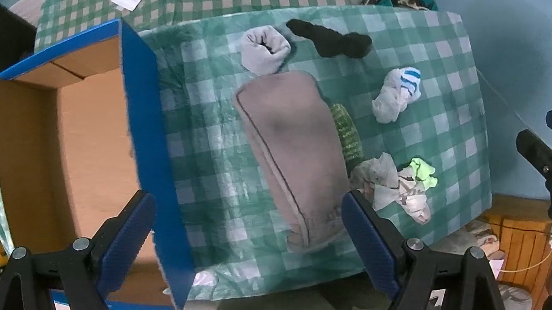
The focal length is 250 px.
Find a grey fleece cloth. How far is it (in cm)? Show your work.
Position in the image: (288, 124)
Edges: (263, 172), (339, 143)
Span in pixels = √((339 − 263)² + (172 − 143)²) = 81 px
Actual span ≈ 9.2 cm
Distance = focal length × actual span ÷ span in pixels = 250 × 9.2 ÷ 81 = 28.4 cm
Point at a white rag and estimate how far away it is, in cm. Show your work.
Position in the image: (263, 46)
Edges: (243, 36), (282, 63)
Span in pixels = √((282 − 243)² + (63 − 36)²) = 47 px
Actual span ≈ 5.6 cm
Distance = focal length × actual span ÷ span in pixels = 250 × 5.6 ÷ 47 = 29.8 cm
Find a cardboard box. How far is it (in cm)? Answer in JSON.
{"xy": [81, 139], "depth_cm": 30.8}
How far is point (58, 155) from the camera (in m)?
0.304
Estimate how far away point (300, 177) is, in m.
0.257
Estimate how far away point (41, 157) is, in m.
0.287
